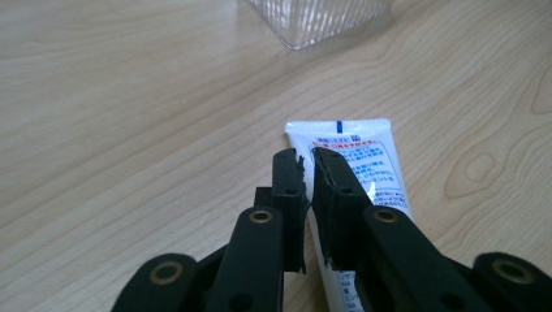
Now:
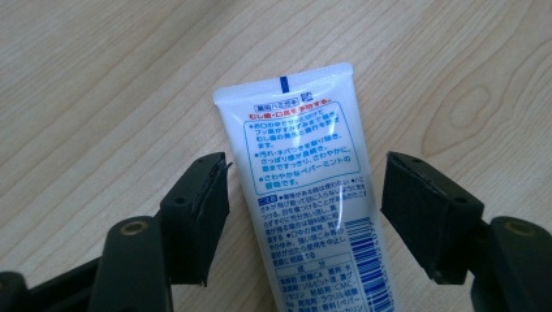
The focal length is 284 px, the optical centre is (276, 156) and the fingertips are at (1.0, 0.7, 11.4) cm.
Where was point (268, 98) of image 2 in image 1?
[326, 134]
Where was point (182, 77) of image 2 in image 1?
[261, 112]
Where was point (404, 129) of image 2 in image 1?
[430, 175]
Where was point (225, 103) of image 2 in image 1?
[294, 132]
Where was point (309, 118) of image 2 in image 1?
[358, 151]
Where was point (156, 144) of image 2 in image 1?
[233, 155]
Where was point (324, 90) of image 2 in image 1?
[370, 134]
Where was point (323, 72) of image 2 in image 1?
[369, 122]
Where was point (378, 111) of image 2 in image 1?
[409, 158]
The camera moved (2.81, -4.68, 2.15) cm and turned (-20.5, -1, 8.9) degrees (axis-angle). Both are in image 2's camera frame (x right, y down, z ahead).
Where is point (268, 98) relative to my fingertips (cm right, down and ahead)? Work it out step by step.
Same point in image 1: (326, 134)
Lens distortion: small
Without the rotation = (326, 134) rotated by (20.5, 1, -8.9) degrees = (324, 15)
Disparity in y = 15 - 98 = -83 px
Pixels from centre = 15 - 156 = -141 px
Depth = (focal length * move down - pixels from centre * move ahead) / disparity = (284 * (-4.68) - (-141) * 2.15) / (-83) = (-1329.12 - (-303.15)) / (-83) = -1025.97 / (-83) = 12.4 cm
Right of the camera = (x - centre x) * depth / focal length = (268 - 276) * 12.4 / 284 = -0.3 cm
Down from the camera = (y - centre y) * depth / focal length = (98 - 156) * 12.4 / 284 = -2.5 cm
Offset = (right, down, depth) - fingertips = (-0.3, -2.5, 12.4) - (1.0, 0.7, 11.4) = (-1.3, -3.2, 1.0) cm
If I closed now, would that point be between the fingertips? no
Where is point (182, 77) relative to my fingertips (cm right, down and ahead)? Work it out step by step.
Same point in image 1: (261, 112)
Lens distortion: small
Without the rotation = (261, 112) rotated by (20.5, 1, -8.9) degrees = (248, 0)
Disparity in y = 0 - 77 = -77 px
Pixels from centre = 0 - 156 = -156 px
Depth = (focal length * move down - pixels from centre * move ahead) / disparity = (284 * (-4.68) - (-156) * 2.15) / (-77) = (-1329.12 - (-335.4)) / (-77) = -993.72 / (-77) = 12.9 cm
Right of the camera = (x - centre x) * depth / focal length = (182 - 276) * 12.9 / 284 = -4.3 cm
Down from the camera = (y - centre y) * depth / focal length = (77 - 156) * 12.9 / 284 = -3.6 cm
Offset = (right, down, depth) - fingertips = (-4.3, -3.6, 12.9) - (1.0, 0.7, 11.4) = (-5.3, -4.3, 1.5) cm
If I closed now, would that point be between the fingertips? no
